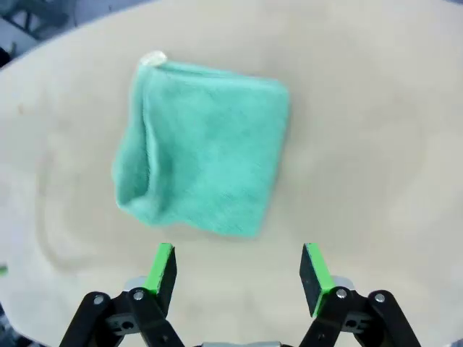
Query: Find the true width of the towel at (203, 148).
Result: Approx. 169 mm
